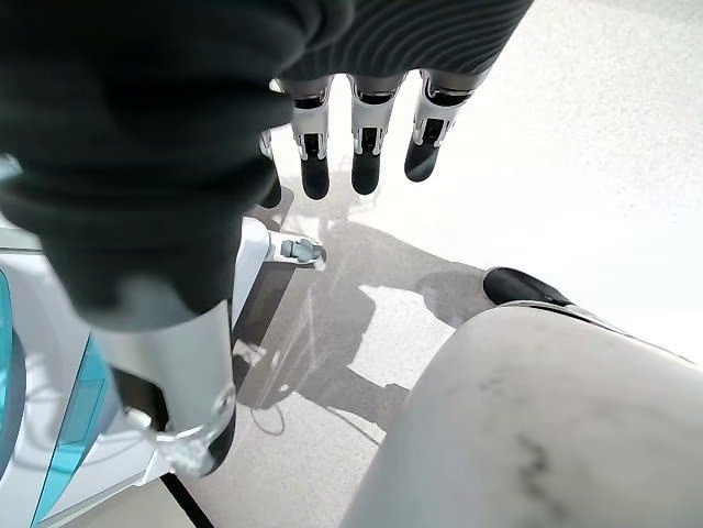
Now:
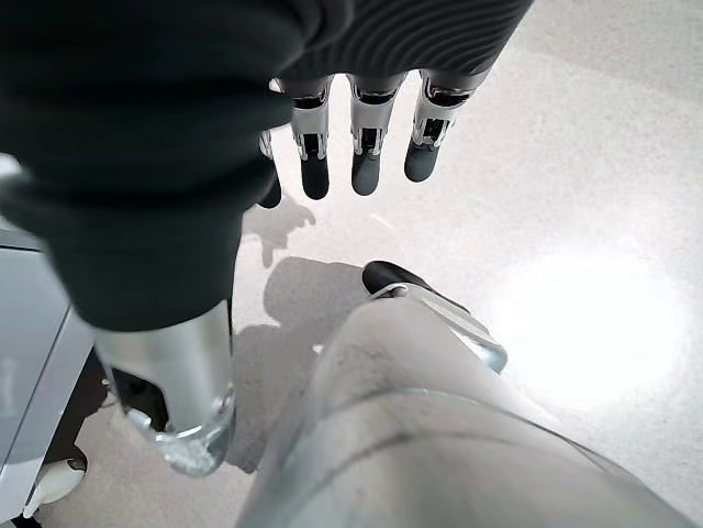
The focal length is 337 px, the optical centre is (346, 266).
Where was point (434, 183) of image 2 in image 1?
[569, 177]
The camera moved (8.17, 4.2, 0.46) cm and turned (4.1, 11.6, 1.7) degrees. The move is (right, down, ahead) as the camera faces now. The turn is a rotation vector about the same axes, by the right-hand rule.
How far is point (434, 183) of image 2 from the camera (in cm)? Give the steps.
Same point in image 1: (569, 177)
Lens distortion: small
Corrected for the turn = (569, 177) rotated by (-4.1, -11.6, -1.7) degrees = (477, 205)
Disparity in x = 477 - 434 = 43 px
Pixels from centre = 477 - 346 = 131 px
Depth = (focal length · move right - pixels from centre · move ahead) / disparity = (337 · 8.17 - 131 · 0.46) / 43 = (2753.29 - 60.26) / 43 = 2693.03 / 43 = 62.6 cm
